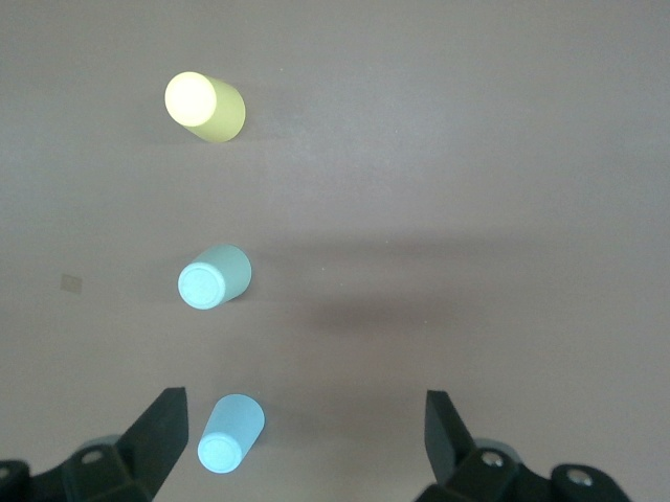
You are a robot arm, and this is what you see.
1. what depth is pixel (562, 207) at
Roughly 20.2 inches from the viewpoint.
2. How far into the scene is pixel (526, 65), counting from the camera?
Pixel (526, 65) sits about 19.2 inches away.
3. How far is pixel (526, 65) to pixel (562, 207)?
About 7.2 inches.
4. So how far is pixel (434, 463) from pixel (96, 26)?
That's roughly 24.0 inches.
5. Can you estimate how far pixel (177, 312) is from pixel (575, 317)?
Roughly 21.3 inches.
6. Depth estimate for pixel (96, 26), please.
About 19.8 inches.
